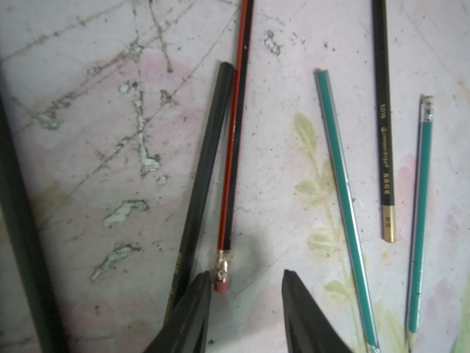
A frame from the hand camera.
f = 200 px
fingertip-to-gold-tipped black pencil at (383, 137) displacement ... right by 95 millimetres, up by 46 millimetres, forward by 70 millimetres
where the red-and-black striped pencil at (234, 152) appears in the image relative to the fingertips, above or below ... above
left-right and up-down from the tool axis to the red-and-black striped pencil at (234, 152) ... left by 6 millimetres, up by 51 millimetres
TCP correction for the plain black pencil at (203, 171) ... left by 21 millimetres, up by 46 millimetres
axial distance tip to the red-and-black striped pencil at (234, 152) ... 32 millimetres
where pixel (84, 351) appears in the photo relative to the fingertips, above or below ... below
